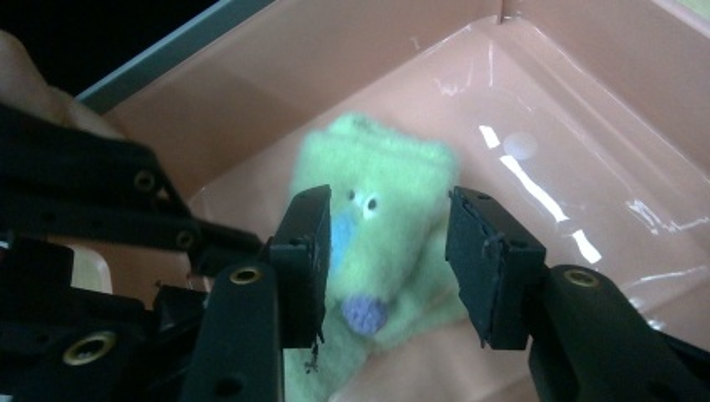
Tell me the distance between the camera and the glove near 385,178. I need it in meters. No need to be exact. Reply in plain English. The camera is 0.14 m from the glove near 385,178.
I'm trying to tell which is farther from the camera, the bin walls near 543,109 or the surface at 27,133. Reply in plain English. That's the bin walls near 543,109.
I want to know how far the surface at 679,106 is from the camera. I need it in meters. No need to be exact. Reply in plain English. Around 0.15 m.
camera to the surface at 372,340 distance pls
I need it in meters. No need to be exact. Reply in plain English. 0.14 m, roughly.
Which one's nearer, the surface at 685,247 or the surface at 181,352? Reply in plain English. Closer: the surface at 181,352
Give the 3D distance separating the glove near 385,178 and the bin walls near 543,109. I need it in meters. No need to be exact. Reply in plain English. Looks like 0.10 m.
How far from the camera would you say the surface at 42,129 is, in meters? No need to be exact. Reply in plain English. 0.08 m.
Say the depth of the surface at 218,335. I need it in meters. No need to be exact. Reply in plain English. Approximately 0.06 m.
